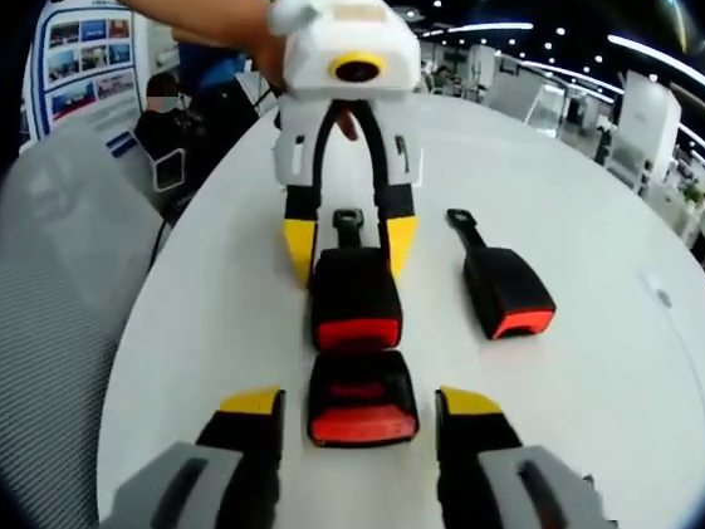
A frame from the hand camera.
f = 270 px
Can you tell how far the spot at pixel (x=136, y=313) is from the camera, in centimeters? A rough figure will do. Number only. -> 17
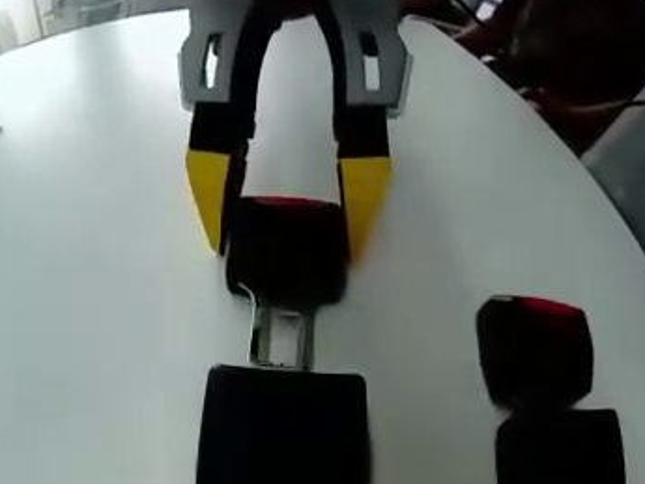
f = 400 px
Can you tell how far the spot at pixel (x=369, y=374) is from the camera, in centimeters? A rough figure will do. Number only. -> 15
